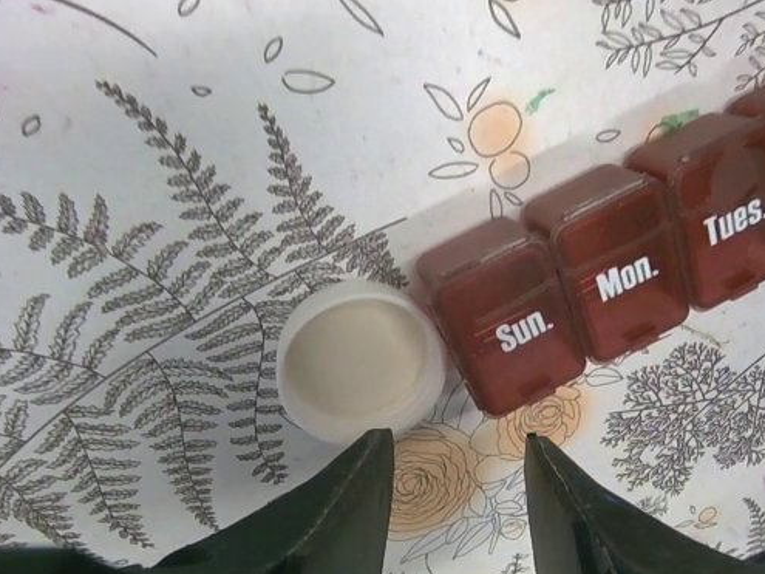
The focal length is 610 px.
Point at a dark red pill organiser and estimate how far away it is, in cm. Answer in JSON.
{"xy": [608, 225], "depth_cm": 12.8}
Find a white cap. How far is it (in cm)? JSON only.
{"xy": [360, 353], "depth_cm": 15.1}
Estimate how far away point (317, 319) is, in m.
0.143
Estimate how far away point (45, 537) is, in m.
0.152
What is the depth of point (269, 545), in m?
0.079
